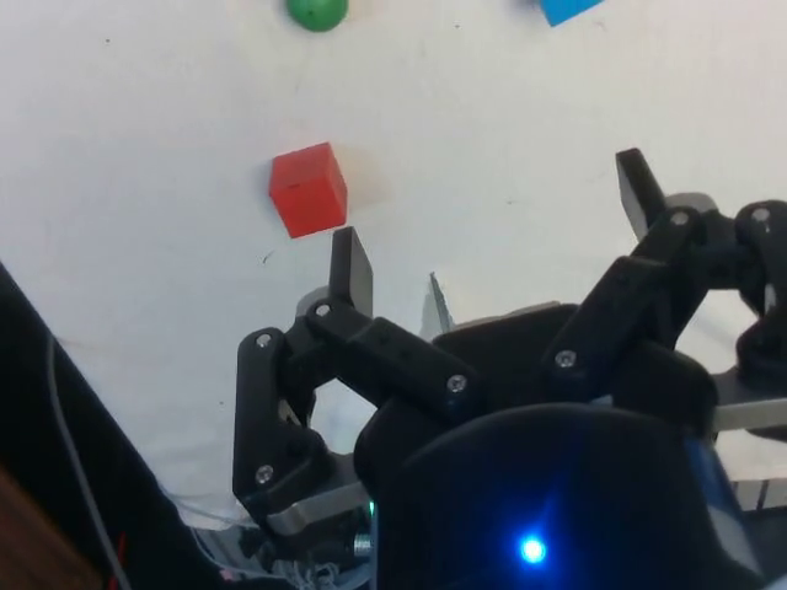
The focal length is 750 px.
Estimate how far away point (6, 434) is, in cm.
92.2
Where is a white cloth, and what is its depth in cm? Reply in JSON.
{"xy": [517, 111], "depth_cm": 59.8}
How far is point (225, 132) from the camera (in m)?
0.601
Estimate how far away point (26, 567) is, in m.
1.087
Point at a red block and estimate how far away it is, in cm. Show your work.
Location: (309, 188)
Edge pixels: (296, 150), (320, 231)
Size in pixels = sqrt((320 - 296)^2 + (231 - 150)^2) = 84 px
Physical size: about 6.9 cm
Distance from the camera = focal length * physical size / size in pixels = 750 * 6.9 / 84 = 61.6 cm
